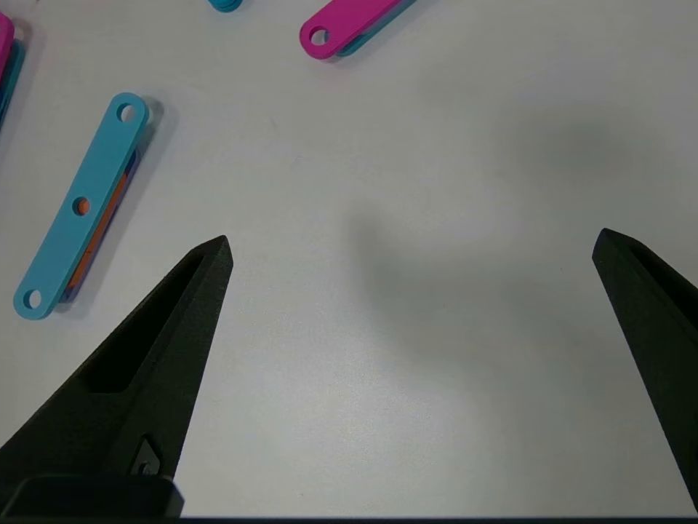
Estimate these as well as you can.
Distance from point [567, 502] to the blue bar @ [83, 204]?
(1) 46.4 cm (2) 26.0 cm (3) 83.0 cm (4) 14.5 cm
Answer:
(2)
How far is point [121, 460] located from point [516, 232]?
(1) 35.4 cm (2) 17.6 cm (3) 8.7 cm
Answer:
(2)
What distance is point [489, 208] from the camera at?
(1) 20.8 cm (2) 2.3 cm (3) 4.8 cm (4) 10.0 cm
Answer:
(1)
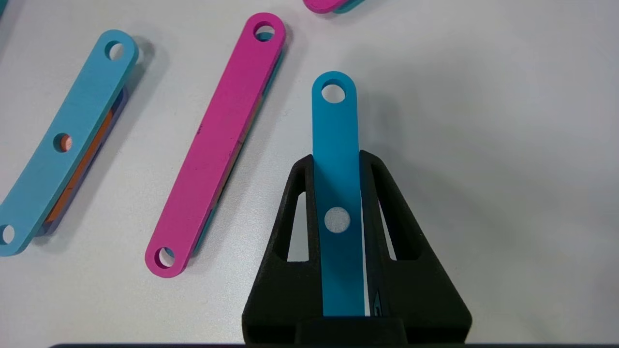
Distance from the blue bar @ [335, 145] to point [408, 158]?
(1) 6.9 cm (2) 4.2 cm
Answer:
(2)
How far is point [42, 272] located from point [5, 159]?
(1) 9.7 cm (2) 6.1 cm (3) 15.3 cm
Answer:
(2)
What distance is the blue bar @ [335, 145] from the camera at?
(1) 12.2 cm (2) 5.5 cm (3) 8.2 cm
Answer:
(1)
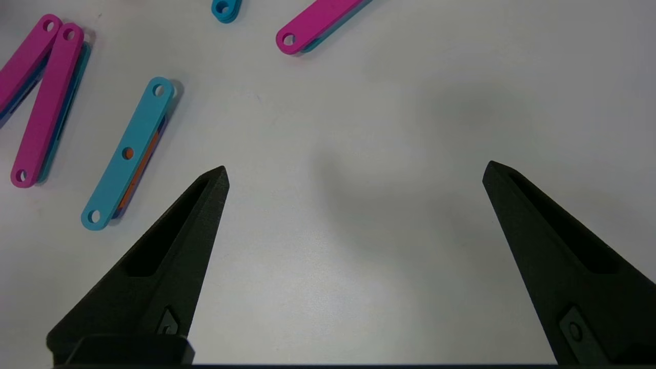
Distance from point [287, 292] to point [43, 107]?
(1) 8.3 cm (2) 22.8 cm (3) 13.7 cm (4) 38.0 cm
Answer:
(2)
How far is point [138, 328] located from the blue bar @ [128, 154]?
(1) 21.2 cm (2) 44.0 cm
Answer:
(1)
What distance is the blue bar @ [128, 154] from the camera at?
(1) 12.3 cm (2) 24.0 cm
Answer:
(2)
